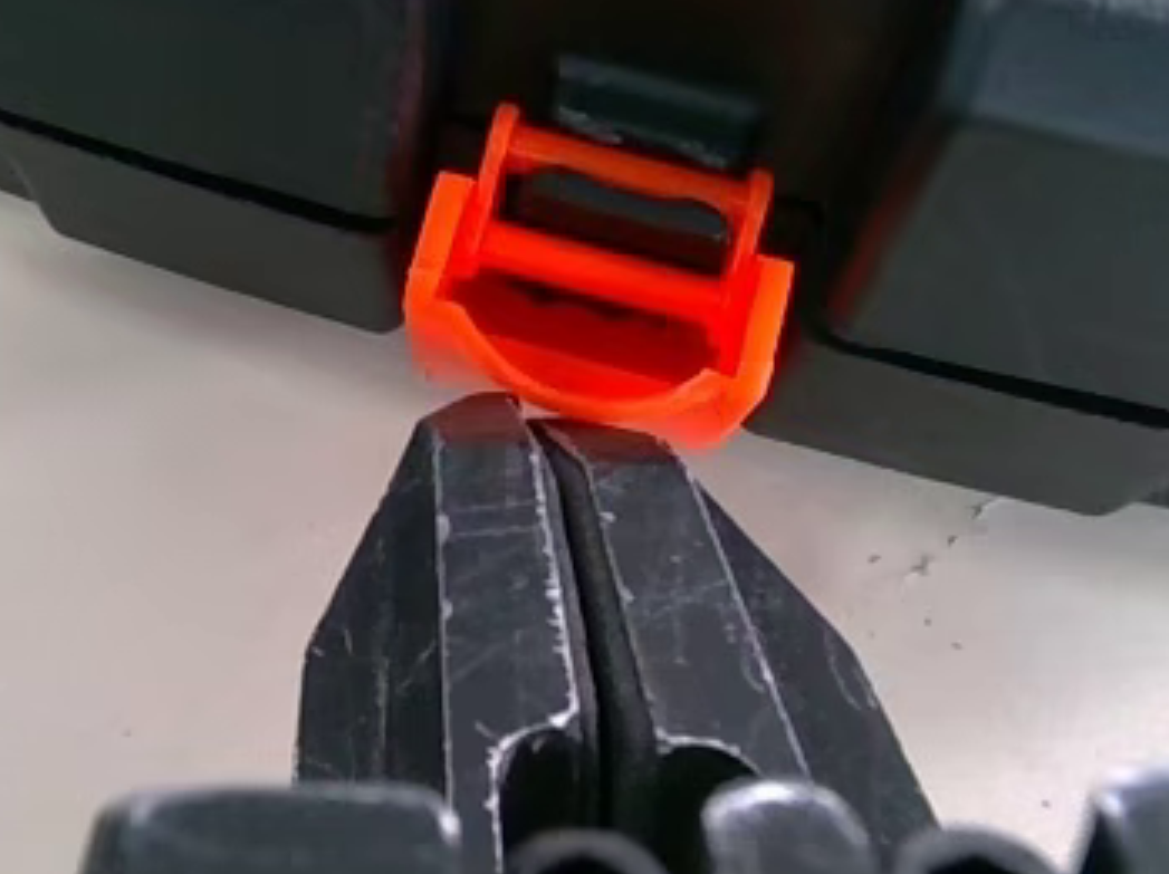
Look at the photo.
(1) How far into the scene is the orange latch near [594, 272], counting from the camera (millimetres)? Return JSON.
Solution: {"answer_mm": 99}
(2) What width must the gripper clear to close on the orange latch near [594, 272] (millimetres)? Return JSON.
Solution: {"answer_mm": 27}
